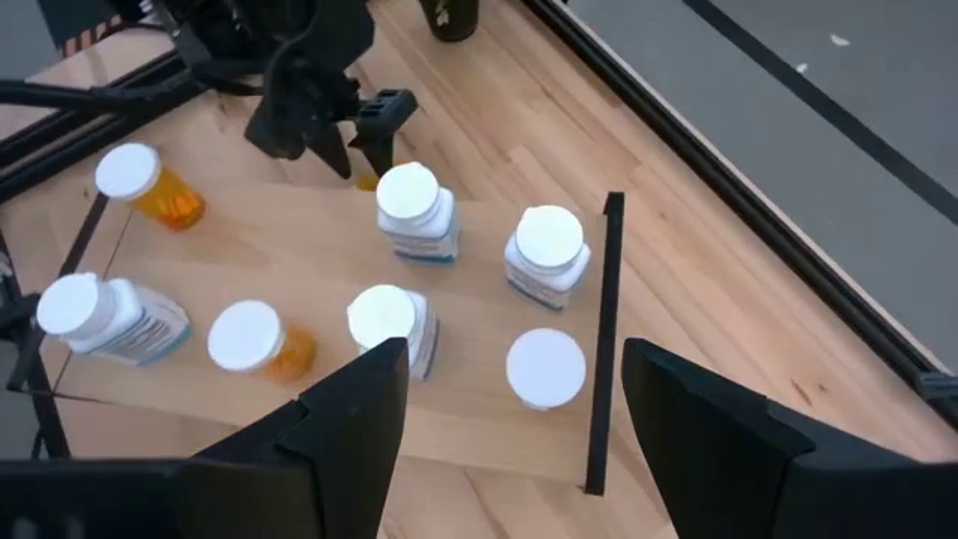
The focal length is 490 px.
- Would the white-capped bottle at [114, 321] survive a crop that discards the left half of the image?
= no
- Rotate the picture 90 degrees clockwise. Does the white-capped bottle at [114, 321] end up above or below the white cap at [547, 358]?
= above
